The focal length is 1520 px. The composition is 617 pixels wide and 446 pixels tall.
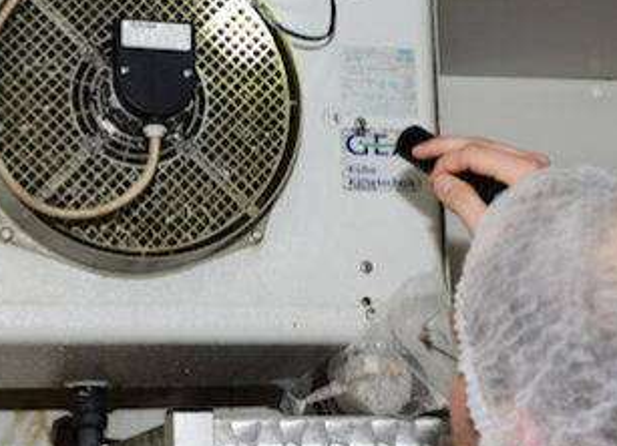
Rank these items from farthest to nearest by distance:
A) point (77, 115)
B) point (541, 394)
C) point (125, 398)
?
point (125, 398) → point (77, 115) → point (541, 394)

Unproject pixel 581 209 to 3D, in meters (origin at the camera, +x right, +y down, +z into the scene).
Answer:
(0.18, -0.01, 1.03)

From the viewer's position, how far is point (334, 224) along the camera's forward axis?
1.41 m

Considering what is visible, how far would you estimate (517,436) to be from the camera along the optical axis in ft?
3.41

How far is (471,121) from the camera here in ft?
6.50

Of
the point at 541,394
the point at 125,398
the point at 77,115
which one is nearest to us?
the point at 541,394

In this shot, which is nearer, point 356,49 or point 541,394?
point 541,394

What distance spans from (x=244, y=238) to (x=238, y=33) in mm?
187

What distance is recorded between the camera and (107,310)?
1.33 m

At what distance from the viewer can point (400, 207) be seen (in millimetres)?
1432

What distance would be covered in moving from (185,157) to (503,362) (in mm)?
411

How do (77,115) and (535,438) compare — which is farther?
(77,115)

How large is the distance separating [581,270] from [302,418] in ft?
1.20

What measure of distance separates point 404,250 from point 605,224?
42 cm

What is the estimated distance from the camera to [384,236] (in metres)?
1.42

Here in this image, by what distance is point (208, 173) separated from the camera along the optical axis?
1.34m

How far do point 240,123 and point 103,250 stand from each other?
0.56 ft

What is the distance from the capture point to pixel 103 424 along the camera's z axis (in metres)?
1.64

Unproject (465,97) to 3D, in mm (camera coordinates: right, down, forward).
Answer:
(205, -164, 1989)

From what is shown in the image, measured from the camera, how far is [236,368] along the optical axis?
147 cm

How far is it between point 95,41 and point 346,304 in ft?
1.08

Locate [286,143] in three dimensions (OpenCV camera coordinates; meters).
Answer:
(-0.02, -0.07, 1.38)

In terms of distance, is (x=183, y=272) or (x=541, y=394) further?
(x=183, y=272)
